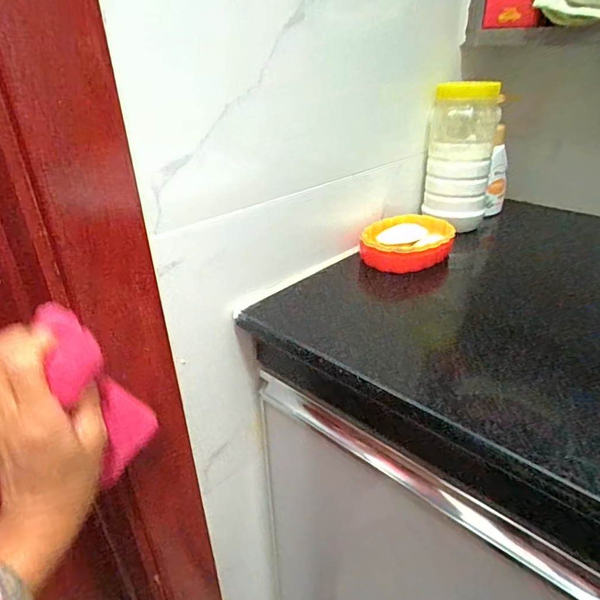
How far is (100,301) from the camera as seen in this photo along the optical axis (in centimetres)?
31.2

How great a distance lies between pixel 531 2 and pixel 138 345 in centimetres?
54.0

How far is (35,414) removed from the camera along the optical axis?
270 millimetres

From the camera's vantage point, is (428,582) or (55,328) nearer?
(55,328)

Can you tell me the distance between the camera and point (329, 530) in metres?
0.85

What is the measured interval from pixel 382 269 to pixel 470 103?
21.9 centimetres

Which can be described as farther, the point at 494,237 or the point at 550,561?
the point at 494,237

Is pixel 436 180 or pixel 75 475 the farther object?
pixel 436 180

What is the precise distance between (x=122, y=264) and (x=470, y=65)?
2.027ft

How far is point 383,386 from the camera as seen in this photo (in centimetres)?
32.2

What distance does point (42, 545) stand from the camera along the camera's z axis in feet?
0.89

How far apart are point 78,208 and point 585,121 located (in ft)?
3.06

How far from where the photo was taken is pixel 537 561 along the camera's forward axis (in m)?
0.31

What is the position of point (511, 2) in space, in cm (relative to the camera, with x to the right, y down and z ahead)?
(24.1, -33.9, 50.8)

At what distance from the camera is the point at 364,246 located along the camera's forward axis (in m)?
0.49

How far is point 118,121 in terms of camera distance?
278 millimetres

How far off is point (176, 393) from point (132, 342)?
77 millimetres

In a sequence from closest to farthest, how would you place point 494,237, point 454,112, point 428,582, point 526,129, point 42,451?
point 42,451
point 454,112
point 494,237
point 428,582
point 526,129

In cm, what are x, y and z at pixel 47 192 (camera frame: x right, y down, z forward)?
(-15.3, -6.5, 26.9)

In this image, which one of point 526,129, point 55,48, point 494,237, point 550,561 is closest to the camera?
point 55,48

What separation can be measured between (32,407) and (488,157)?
53.1cm

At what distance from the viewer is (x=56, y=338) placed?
0.29 m

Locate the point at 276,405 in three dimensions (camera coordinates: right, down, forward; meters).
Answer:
(-0.024, 0.111, 0.469)
